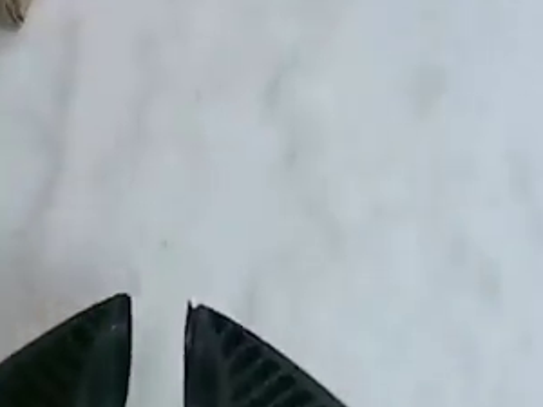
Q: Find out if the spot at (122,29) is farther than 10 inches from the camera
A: No
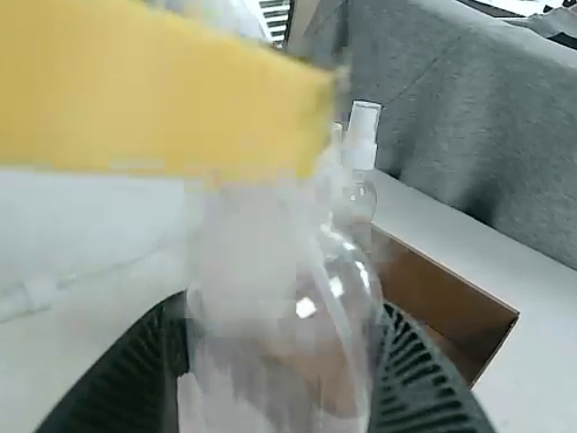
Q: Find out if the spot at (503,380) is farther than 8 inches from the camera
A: Yes
